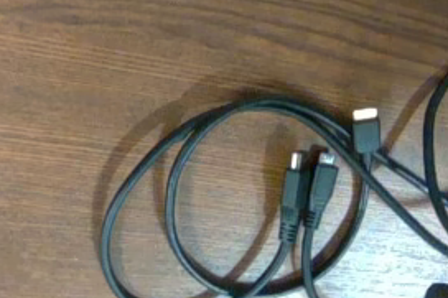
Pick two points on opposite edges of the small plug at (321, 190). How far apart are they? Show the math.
Real size ≈ 4.4 cm
Edge pixels: (313, 230), (329, 154)
Apparent size = √((329 - 313)² + (230 - 154)²) = 78 px
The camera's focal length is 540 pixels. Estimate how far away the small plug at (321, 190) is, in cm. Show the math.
Distance = focal length · real size / apparent size = 540 · 4.4 / 78 = 30.5 cm
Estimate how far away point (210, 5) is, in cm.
27.9
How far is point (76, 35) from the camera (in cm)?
27.1
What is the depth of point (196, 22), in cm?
28.0
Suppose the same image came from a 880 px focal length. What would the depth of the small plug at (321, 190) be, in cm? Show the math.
Distance = focal length · real size / apparent size = 880 · 4.4 / 78 = 49.6 cm
